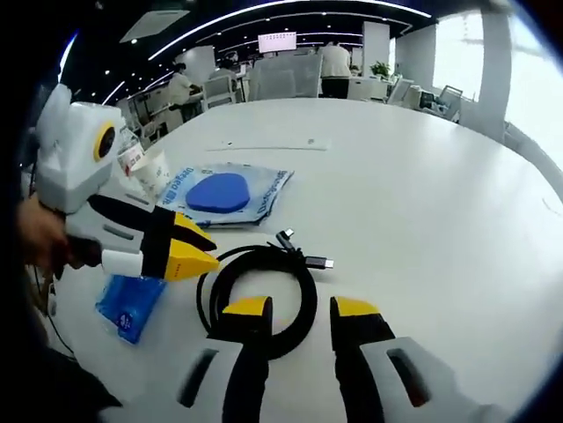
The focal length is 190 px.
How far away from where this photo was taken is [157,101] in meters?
3.165

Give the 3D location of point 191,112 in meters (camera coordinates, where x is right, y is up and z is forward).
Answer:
(-2.016, 1.964, 2.751)

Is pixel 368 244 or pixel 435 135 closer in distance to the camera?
pixel 368 244

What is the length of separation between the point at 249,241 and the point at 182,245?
0.097 metres

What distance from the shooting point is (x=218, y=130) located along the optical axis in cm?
52.8

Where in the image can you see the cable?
(264, 253)

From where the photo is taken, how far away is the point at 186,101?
8.145ft

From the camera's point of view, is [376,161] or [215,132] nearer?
[376,161]

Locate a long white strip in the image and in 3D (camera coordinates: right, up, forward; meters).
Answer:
(264, 148), at (-0.070, 0.144, 0.383)

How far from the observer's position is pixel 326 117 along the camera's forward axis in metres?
0.521

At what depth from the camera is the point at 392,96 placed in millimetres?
1366

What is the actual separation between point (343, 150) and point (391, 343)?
35.5 centimetres

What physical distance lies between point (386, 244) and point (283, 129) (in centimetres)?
39.8

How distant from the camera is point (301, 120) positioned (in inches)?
20.20

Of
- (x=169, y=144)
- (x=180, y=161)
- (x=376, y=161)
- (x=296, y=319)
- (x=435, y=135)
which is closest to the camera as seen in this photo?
(x=296, y=319)

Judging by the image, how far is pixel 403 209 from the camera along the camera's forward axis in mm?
229

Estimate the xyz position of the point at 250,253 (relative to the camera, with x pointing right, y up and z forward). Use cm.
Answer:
(-4.7, -3.9, 18.3)

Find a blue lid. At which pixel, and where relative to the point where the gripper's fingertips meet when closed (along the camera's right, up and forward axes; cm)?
[224, 192], offset (-11.6, 8.8, 12.8)

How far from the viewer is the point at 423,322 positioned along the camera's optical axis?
125mm

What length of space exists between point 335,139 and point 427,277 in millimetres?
340

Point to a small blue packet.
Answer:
(132, 301)
